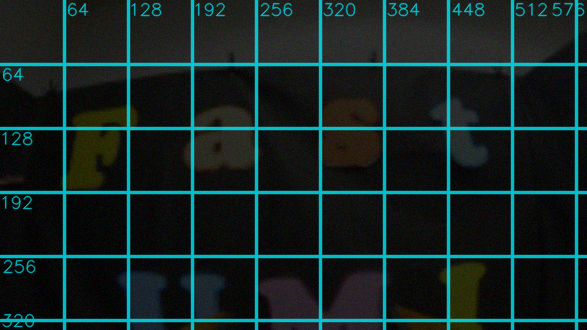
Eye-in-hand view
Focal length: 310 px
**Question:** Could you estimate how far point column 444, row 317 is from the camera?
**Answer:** It's 675 mm away.

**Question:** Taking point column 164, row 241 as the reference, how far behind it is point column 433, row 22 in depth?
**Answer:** My estimate is 533 mm.

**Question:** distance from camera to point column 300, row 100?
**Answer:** The depth is 938 mm.

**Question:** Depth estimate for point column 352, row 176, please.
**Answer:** 849 mm from the camera.

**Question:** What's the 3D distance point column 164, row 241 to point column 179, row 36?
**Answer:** Close to 1141 mm.

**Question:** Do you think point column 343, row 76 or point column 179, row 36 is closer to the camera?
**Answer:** Closer: point column 343, row 76

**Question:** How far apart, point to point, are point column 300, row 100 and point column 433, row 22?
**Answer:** Around 991 mm, point to point.

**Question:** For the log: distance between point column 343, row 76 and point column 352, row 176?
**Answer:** Around 387 mm.

